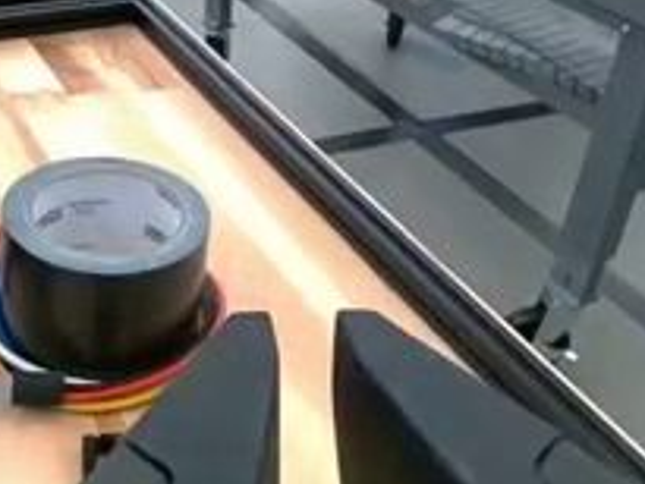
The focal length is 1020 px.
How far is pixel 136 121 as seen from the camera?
74.6 cm

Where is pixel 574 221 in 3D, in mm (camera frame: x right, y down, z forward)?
(389, -35, 1665)

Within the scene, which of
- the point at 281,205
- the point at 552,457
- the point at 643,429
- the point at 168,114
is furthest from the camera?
the point at 643,429

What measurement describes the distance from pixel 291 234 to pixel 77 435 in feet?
0.707

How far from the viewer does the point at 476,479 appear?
2.80 inches

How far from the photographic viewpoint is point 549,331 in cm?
175.6

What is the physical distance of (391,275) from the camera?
615mm

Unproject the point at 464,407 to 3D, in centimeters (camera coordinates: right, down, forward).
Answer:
(1.1, 1.3, 8.2)

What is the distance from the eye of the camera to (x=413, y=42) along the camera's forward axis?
2925 millimetres

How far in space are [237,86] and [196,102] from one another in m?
0.034

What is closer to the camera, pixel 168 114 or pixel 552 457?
pixel 552 457

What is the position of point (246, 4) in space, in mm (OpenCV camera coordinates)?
(-234, -719, 3049)

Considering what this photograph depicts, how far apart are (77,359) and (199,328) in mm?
69

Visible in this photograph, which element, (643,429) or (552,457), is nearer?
(552,457)

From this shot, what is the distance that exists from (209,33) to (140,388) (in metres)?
2.131

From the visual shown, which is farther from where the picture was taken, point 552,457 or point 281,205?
point 281,205

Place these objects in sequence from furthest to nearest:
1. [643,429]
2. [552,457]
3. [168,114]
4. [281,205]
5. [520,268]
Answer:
[520,268] → [643,429] → [168,114] → [281,205] → [552,457]

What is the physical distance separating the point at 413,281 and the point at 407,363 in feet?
1.673

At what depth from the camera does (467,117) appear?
2579 millimetres

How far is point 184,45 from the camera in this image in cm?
83.1

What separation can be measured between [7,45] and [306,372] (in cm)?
45.2

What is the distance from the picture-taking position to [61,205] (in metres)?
0.518

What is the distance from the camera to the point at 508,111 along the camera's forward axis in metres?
2.622
